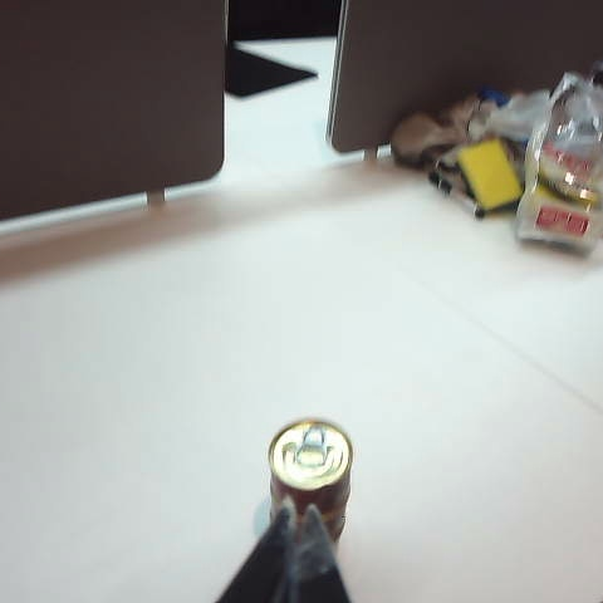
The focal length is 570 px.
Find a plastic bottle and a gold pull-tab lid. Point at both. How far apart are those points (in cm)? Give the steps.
Plastic bottle: at (564, 162), depth ≈ 85.7 cm
Gold pull-tab lid: at (312, 451), depth ≈ 36.6 cm
Offset in the image plane ≈ 46.0 cm
Depth offset = 85.7 - 36.6 = 49.1 cm
Distance = √(offset in the image plane² + depth offset²) = √(46.0² + 49.1²) = 67.3 cm
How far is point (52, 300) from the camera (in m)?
0.61
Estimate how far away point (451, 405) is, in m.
0.56
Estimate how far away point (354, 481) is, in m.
0.47
